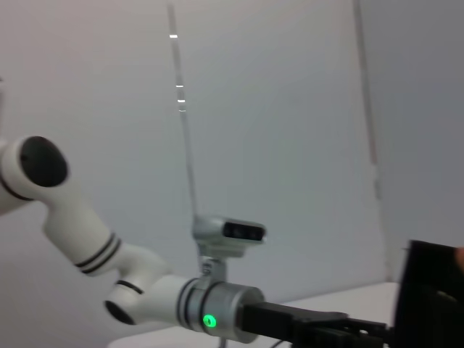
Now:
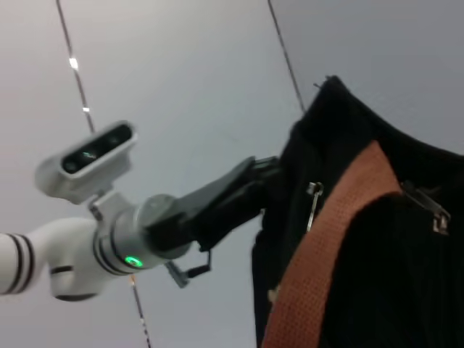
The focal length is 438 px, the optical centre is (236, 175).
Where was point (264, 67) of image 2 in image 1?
[330, 36]
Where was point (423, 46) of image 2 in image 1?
out of view
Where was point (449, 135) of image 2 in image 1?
out of view
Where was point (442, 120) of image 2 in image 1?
out of view
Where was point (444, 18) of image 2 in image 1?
out of view
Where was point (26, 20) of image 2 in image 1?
out of view
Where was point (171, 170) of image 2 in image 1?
[235, 121]
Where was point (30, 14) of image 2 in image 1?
out of view
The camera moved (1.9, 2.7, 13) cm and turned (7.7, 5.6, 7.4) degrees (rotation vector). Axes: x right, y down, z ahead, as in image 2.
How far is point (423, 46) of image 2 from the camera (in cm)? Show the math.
In image 1: out of view, so can't triangulate
Depth ≈ 61.7 cm
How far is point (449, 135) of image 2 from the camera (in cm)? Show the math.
In image 1: out of view, so can't triangulate
Depth ≈ 60.3 cm
